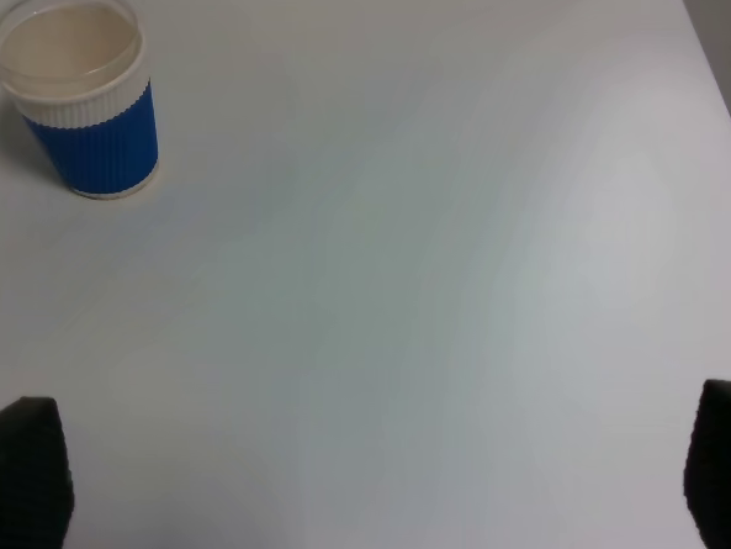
1. How far is the spot at pixel (4, 454) from me, looking through this camera in cm? Just the number.
9.8
2. How far is the spot at pixel (591, 181) from me, looking through this camera in cm? Just the number.
46.1
3. How far is the spot at pixel (11, 40) from me, looking through this camera in cm? Just the number.
36.9
4. How far is the spot at pixel (589, 437) from me, looking through this camera in cm? Just the number.
36.0
